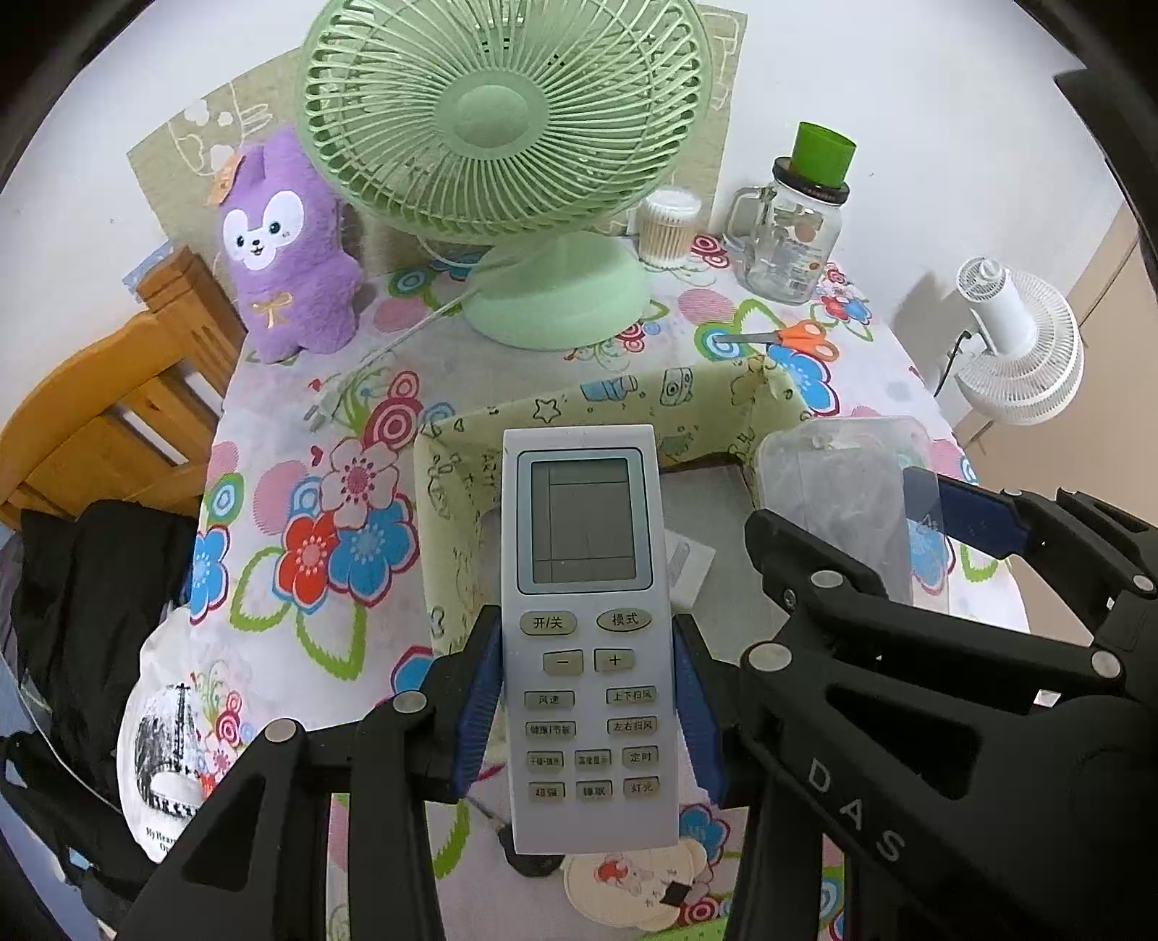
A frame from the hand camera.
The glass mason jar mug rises 13.1cm from the table.
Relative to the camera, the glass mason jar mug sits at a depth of 30.6cm.
